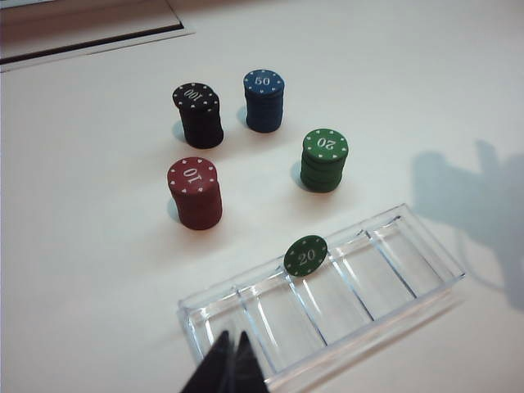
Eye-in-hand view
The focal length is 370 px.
The left-right offset of the chip @ (x=306, y=254) with respect to the end effector is 3.7 cm right.
Seen from the camera, the chip @ (x=306, y=254) lies at a depth of 28.7 cm.
